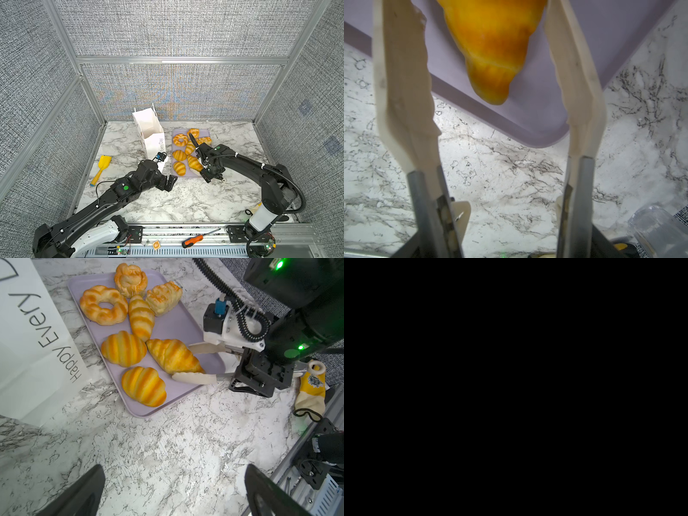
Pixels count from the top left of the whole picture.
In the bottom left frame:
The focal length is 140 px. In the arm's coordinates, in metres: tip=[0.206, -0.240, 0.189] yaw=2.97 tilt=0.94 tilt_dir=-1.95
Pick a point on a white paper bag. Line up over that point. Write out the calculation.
White paper bag: pixel (5, 336)
Spot straight below the gripper: (143, 467)
Offset right in the image ~ -0.140 m
Offset up in the image ~ 0.098 m
Image right, in the arm's axes = (cos(yaw), sin(yaw)) = (cos(2.97), sin(2.97)) = (-0.985, 0.171)
Image up, in the arm's axes = (-sin(yaw), cos(yaw)) = (-0.171, -0.985)
Move = offset right * image right + offset up * image up = -0.140 * (-0.985, 0.171) + 0.098 * (-0.171, -0.985) = (0.121, -0.120) m
New position = tip + move = (0.206, -0.240) + (0.121, -0.120) = (0.327, -0.360) m
Distance to move = sqrt(0.121**2 + (-0.120)**2) = 0.170 m
Lined up before moving (within 0.02 m)? 0.170 >= 0.02, so no
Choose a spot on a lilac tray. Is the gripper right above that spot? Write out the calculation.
Lilac tray: pixel (183, 325)
Spot straight below the gripper: (143, 467)
Offset right in the image ~ 0.084 m
Offset up in the image ~ 0.336 m
Image right, in the arm's axes = (cos(yaw), sin(yaw)) = (cos(2.97), sin(2.97)) = (-0.985, 0.171)
Image up, in the arm's axes = (-sin(yaw), cos(yaw)) = (-0.171, -0.985)
Move = offset right * image right + offset up * image up = 0.084 * (-0.985, 0.171) + 0.336 * (-0.171, -0.985) = (-0.140, -0.317) m
New position = tip + move = (0.206, -0.240) + (-0.140, -0.317) = (0.066, -0.557) m
Distance to move = sqrt((-0.140)**2 + (-0.317)**2) = 0.347 m
Lined up (within 0.02 m)? 0.347 >= 0.02, so no
